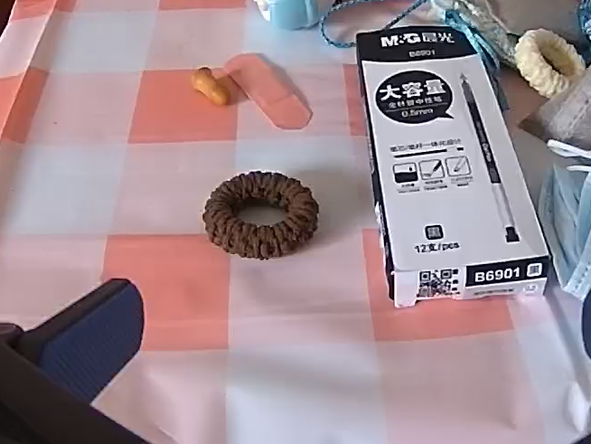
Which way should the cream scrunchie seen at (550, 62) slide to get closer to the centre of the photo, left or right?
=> left
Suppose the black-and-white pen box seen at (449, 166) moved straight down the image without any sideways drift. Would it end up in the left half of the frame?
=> no
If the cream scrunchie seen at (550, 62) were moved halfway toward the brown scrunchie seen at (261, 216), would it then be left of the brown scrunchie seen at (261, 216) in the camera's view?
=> no
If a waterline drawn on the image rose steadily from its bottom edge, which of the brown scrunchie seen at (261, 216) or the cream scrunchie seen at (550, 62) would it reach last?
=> the cream scrunchie
